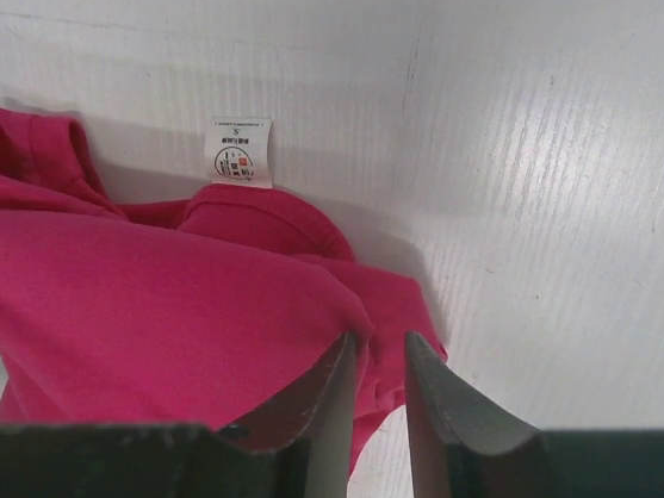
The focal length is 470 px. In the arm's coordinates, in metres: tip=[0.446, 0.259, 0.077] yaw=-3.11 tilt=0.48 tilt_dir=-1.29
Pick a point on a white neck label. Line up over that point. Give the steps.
White neck label: pixel (240, 154)
Going straight down, the gripper lands at: (391, 297)
Gap right in the picture ≈ -0.061 m
Gap up in the picture ≈ 0.051 m
Picture right, in the arm's axes = (cos(yaw), sin(yaw)) = (cos(-3.11), sin(-3.11)) = (-1.000, -0.032)
Picture up, in the arm's axes = (-sin(yaw), cos(yaw)) = (0.032, -1.000)
Move = gap right · picture right + gap up · picture up = -0.061 · (-1.000, -0.032) + 0.051 · (0.032, -1.000) = (0.063, -0.049) m
Goal = tip + move = (0.446, 0.259) + (0.063, -0.049) = (0.509, 0.210) m
Distance to move = √(0.063² + (-0.049)²) = 0.080 m
Lined up to begin with (within 0.02 m)? 0.080 ≥ 0.02, so no
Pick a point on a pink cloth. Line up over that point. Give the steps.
Pink cloth: pixel (156, 318)
Going straight down, the gripper lands at: (391, 297)
Gap right in the picture ≈ -0.075 m
Gap up in the picture ≈ 0.004 m
Picture right, in the arm's axes = (cos(yaw), sin(yaw)) = (cos(-3.11), sin(-3.11)) = (-1.000, -0.032)
Picture up, in the arm's axes = (-sin(yaw), cos(yaw)) = (0.032, -1.000)
Move = gap right · picture right + gap up · picture up = -0.075 · (-1.000, -0.032) + 0.004 · (0.032, -1.000) = (0.075, -0.002) m
Goal = tip + move = (0.446, 0.259) + (0.075, -0.002) = (0.521, 0.257) m
Distance to move = √(0.075² + (-0.002)²) = 0.075 m
Lined up to begin with (within 0.02 m)? 0.075 ≥ 0.02, so no
